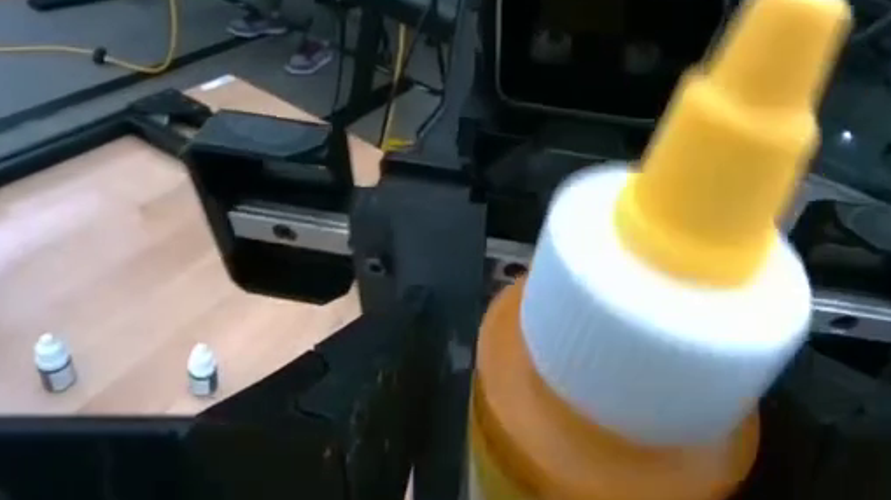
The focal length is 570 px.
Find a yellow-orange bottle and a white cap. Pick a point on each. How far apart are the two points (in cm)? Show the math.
Yellow-orange bottle: at (645, 336), depth ≈ 5.5 cm
White cap: at (53, 354), depth ≈ 38.1 cm
Gap across the image ≈ 32.3 cm
Depth gap = 38.1 - 5.5 = 32.6 cm
Straight-line distance = √(gap across the image² + depth gap²) = √(32.3² + 32.6²) = 45.9 cm
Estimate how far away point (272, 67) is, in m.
2.45
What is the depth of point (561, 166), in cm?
14.0
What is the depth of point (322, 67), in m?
2.56
